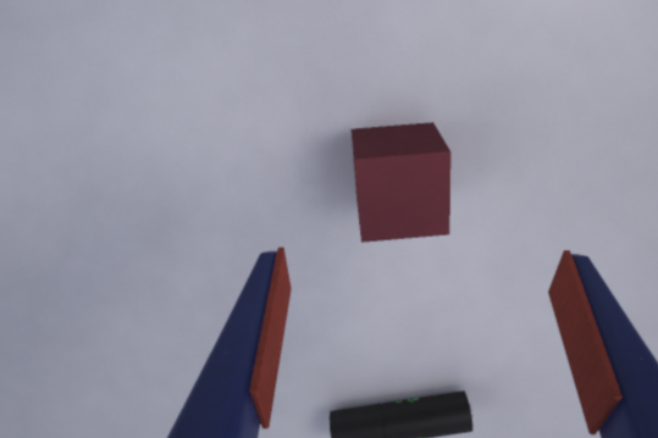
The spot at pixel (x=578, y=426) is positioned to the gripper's right.
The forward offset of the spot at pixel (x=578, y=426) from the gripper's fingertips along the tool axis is 41 millimeters.
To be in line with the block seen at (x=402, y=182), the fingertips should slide 2 millimeters to the left.
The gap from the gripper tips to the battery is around 141 millimeters.
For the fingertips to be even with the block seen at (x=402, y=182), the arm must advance 47 millimeters.
